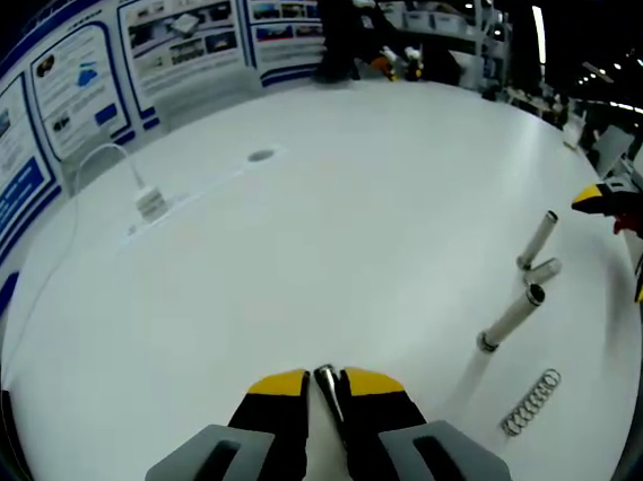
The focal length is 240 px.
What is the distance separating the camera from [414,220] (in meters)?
0.21

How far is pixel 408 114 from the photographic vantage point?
0.48 metres

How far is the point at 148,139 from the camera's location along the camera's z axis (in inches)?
53.81

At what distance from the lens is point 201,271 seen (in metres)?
0.18

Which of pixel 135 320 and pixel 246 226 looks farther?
pixel 246 226

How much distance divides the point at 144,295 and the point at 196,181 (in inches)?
7.63

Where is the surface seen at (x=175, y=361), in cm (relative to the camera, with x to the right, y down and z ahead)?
(-9.9, 8.0, 12.5)

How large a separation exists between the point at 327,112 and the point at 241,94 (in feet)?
1.71

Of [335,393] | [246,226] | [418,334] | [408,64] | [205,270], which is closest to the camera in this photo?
[335,393]

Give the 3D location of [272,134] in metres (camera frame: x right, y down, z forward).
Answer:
(-0.088, -0.195, 0.404)

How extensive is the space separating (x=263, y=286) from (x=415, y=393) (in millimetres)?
123

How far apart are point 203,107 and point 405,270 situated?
0.90 metres

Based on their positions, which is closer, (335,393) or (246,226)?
(335,393)

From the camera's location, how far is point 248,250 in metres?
0.20

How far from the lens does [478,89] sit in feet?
4.89

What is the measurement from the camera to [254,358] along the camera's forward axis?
0.420ft

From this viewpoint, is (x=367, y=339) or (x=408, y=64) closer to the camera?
(x=367, y=339)

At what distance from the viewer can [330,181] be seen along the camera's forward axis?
263 mm

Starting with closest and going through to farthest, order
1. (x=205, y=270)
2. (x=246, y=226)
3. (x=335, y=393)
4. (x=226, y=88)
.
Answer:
(x=335, y=393), (x=205, y=270), (x=246, y=226), (x=226, y=88)

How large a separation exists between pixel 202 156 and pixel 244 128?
143 millimetres

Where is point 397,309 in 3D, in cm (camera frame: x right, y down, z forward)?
(4.9, 4.4, 14.5)

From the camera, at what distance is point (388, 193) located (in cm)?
23.8

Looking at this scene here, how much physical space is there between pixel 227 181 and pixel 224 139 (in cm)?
20.9
